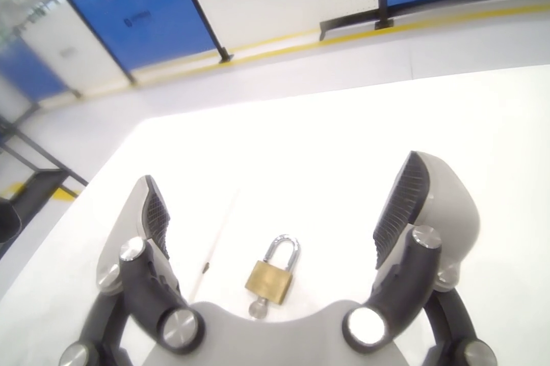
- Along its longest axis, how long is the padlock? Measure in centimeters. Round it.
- 7 cm.
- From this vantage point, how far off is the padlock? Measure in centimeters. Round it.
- 26 cm.
